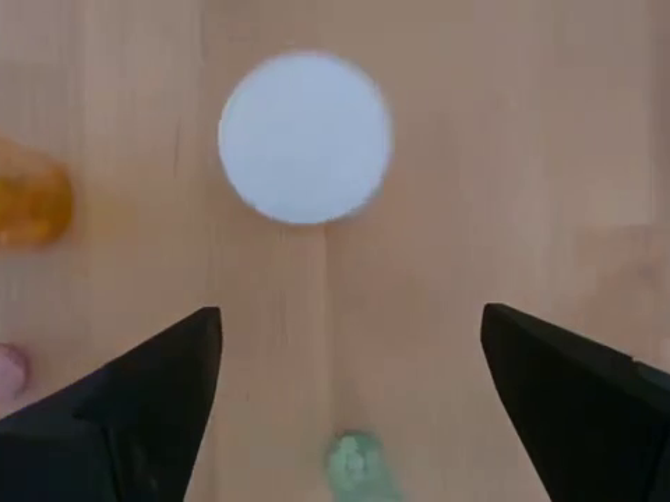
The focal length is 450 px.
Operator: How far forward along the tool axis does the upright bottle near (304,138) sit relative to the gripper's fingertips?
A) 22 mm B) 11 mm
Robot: A) 22 mm
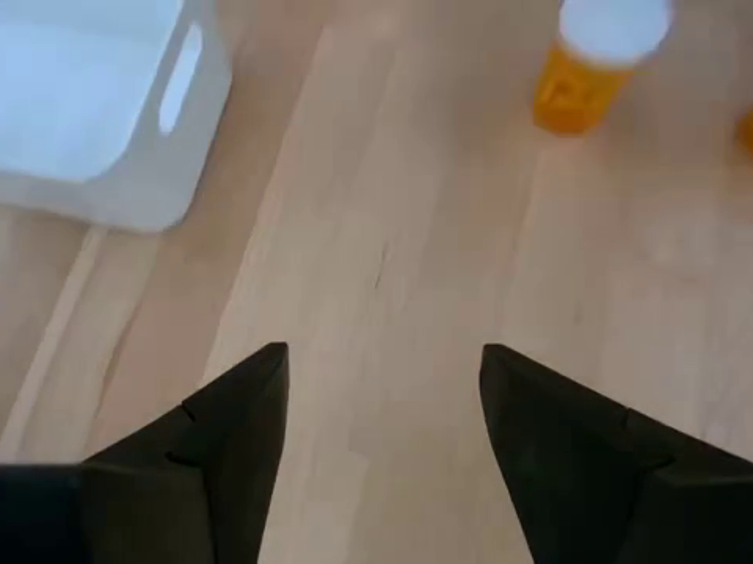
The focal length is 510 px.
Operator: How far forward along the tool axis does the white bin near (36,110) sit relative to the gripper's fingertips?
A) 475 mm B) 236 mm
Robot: B) 236 mm
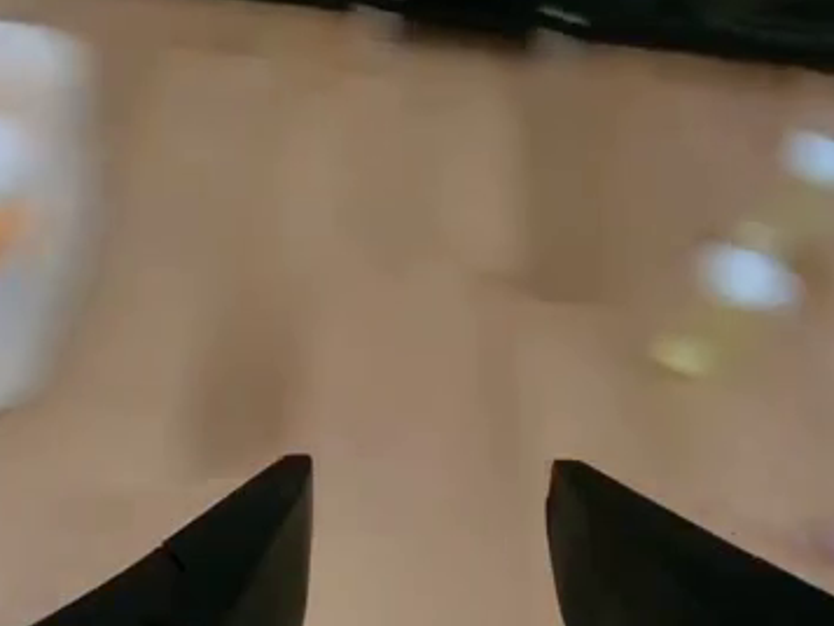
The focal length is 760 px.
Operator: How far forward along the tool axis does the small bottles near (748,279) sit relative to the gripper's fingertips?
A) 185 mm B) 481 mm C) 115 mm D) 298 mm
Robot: A) 185 mm
